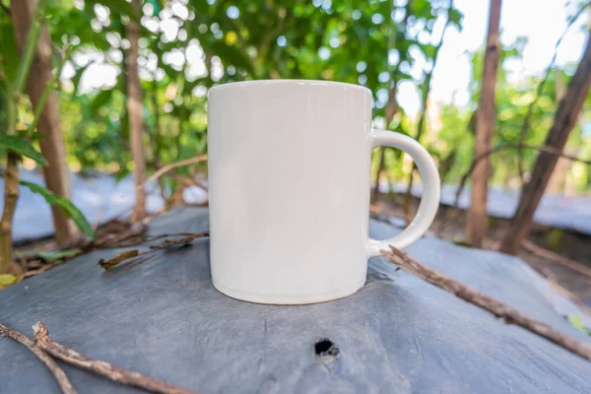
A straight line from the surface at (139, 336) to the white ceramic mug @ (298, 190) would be 10 cm long.
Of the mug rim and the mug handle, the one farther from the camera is the mug handle.
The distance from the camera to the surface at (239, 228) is 25 cm.
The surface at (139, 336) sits 22 cm from the camera.
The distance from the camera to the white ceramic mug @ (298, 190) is 24 cm.
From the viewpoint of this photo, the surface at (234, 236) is 25 cm away.
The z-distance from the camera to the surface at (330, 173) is 25 cm.
